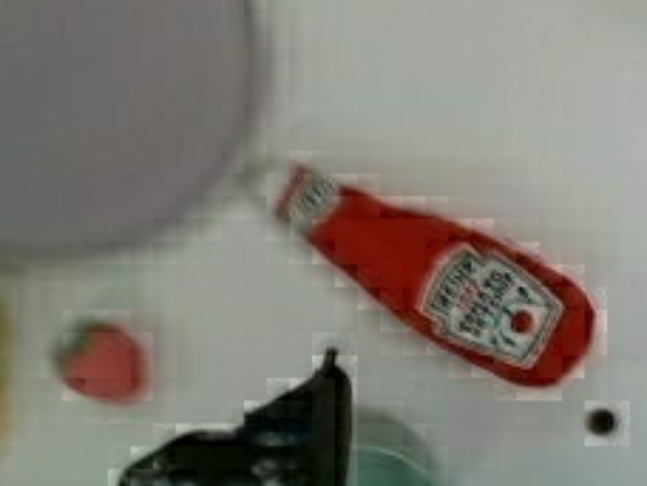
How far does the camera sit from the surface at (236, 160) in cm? 54.3
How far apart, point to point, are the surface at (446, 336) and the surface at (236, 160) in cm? 16.9
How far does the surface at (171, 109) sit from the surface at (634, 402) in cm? 32.5
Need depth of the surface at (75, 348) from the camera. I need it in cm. 53.0
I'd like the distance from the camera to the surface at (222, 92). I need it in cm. 52.5
